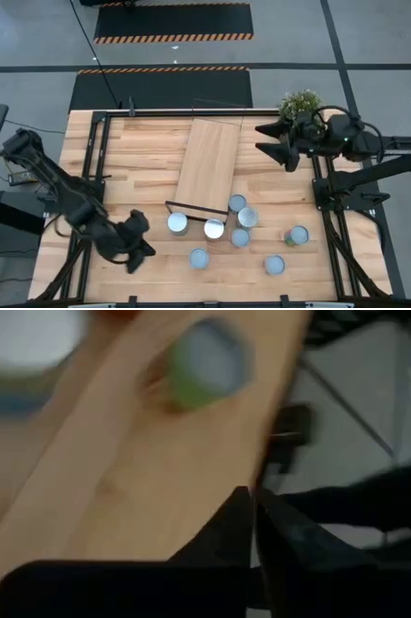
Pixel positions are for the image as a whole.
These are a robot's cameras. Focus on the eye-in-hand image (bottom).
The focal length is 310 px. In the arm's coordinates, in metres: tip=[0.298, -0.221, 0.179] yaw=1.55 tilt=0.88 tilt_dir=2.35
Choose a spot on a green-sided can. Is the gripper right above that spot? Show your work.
Green-sided can: pixel (206, 360)
Where the gripper would land: (93, 514)
Error right in the image ≈ 0.058 m
Error up in the image ≈ 0.125 m
Image right, in the arm's axes = (cos(yaw), sin(yaw)) = (cos(1.55), sin(1.55)) = (0.021, 1.000)
Image up, in the arm's axes = (-sin(yaw), cos(yaw)) = (-1.000, 0.021)
Move = error right * image right + error up * image up = 0.058 * (0.021, 1.000) + 0.125 * (-1.000, 0.021) = (-0.124, 0.061) m
New position = tip + move = (0.298, -0.221) + (-0.124, 0.061) = (0.174, -0.160) m
Distance to move = sqrt((-0.124)^2 + 0.061^2) = 0.138 m
Lined up (within 0.02 m)? 0.138 >= 0.02, so no
